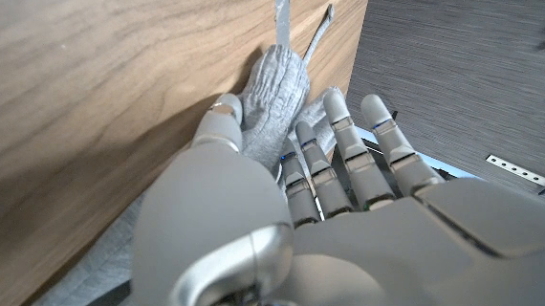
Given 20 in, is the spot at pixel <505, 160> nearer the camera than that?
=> no
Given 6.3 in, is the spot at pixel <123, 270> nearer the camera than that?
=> yes
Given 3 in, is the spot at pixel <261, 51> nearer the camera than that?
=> no
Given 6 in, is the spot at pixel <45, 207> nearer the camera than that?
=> yes
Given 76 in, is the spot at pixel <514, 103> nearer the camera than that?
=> yes
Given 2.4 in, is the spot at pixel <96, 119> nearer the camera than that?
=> no
